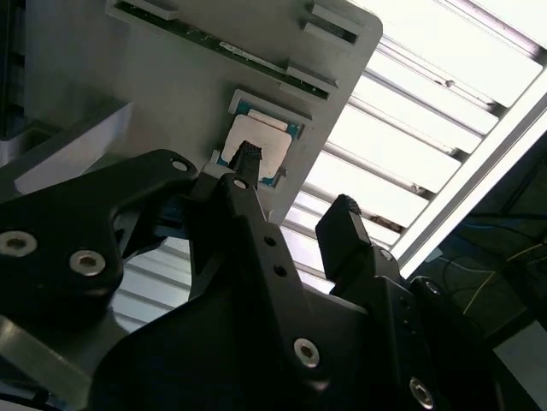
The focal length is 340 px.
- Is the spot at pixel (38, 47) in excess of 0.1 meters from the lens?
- yes
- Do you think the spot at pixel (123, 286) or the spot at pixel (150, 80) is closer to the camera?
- the spot at pixel (150, 80)
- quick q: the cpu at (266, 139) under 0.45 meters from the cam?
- yes
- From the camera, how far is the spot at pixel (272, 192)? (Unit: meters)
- around 0.265 meters
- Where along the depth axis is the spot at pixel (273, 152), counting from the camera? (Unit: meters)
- around 0.244 meters
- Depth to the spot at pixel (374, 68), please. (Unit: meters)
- around 0.232 meters
